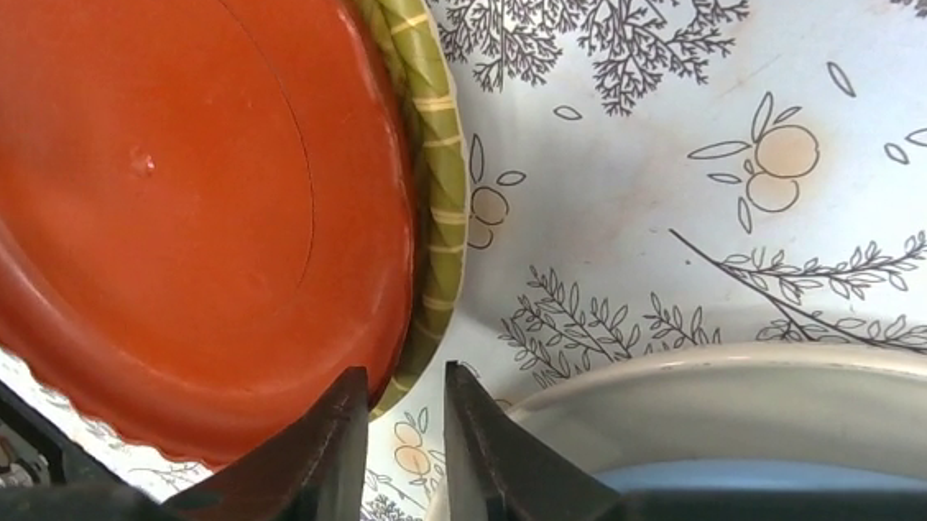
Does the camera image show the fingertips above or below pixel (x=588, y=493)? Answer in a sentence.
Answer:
In the camera image, the fingertips are above pixel (x=588, y=493).
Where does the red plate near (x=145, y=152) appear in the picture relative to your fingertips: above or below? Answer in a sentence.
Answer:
The red plate near (x=145, y=152) appears above the fingertips in the picture.
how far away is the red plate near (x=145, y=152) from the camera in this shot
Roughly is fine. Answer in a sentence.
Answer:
The red plate near (x=145, y=152) sits 17cm from the camera.
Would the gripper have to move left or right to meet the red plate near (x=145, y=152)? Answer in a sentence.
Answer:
To line up with the red plate near (x=145, y=152), the gripper must shift left.
